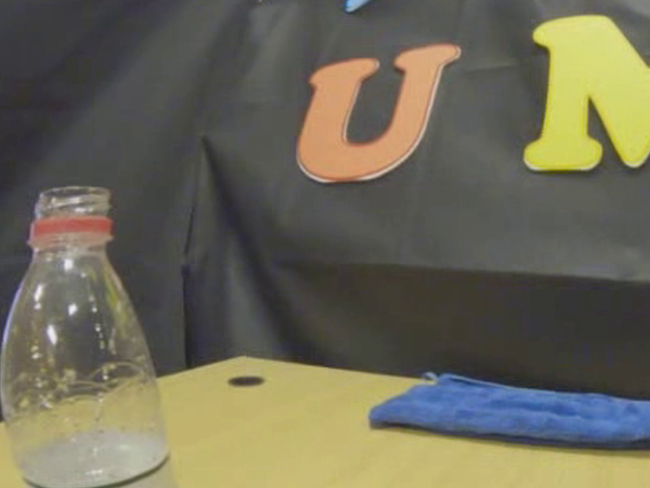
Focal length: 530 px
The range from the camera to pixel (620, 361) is 0.63m.
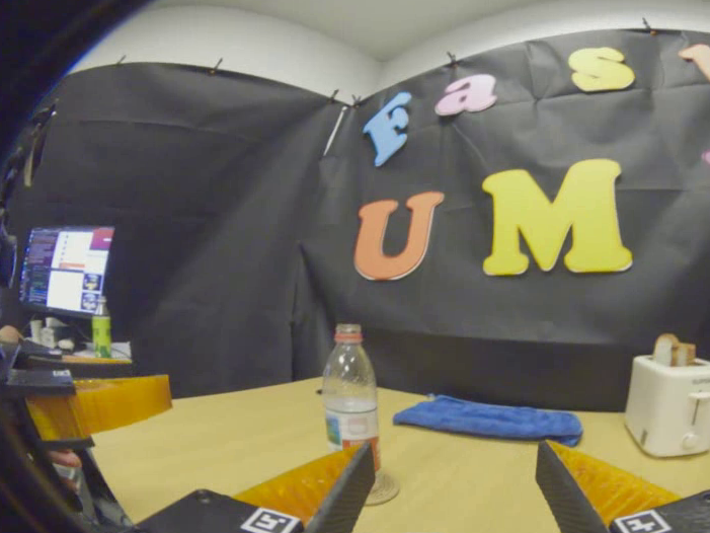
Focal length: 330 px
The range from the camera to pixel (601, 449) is 0.34m.
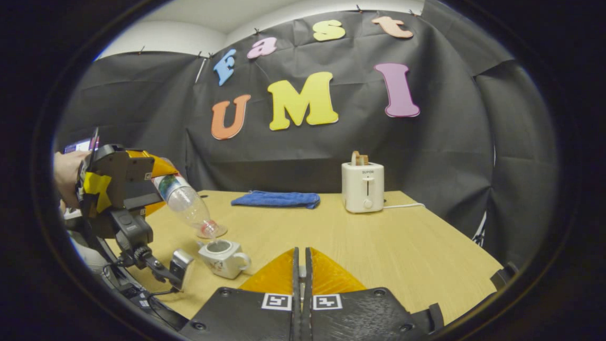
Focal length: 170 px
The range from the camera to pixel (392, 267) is 0.22m.
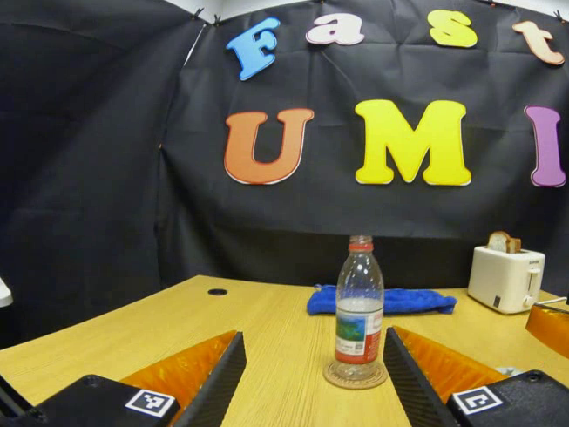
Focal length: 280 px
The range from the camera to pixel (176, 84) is 0.92m.
